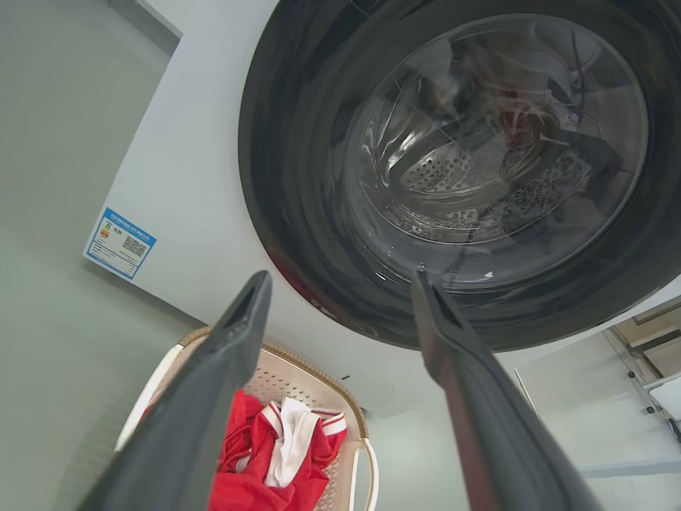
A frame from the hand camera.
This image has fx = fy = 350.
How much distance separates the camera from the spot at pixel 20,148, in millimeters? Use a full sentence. The camera is separated from the spot at pixel 20,148 by 528 mm.
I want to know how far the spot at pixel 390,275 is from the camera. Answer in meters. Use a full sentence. In camera coordinates, the spot at pixel 390,275 has a depth of 0.430 m.
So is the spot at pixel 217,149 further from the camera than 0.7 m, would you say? no
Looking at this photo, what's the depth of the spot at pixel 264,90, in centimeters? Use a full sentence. The range from the camera to the spot at pixel 264,90 is 30.2 cm.
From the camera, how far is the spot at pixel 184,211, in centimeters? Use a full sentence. The camera is separated from the spot at pixel 184,211 by 40.7 cm.
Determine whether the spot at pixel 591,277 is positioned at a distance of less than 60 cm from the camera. yes
